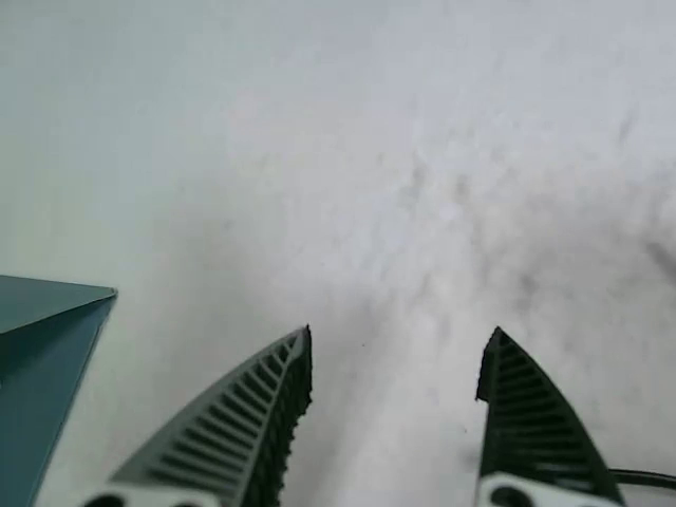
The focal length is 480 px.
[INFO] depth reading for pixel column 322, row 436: 7 in
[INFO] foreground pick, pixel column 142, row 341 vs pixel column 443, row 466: pixel column 443, row 466
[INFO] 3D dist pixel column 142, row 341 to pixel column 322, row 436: 4 in
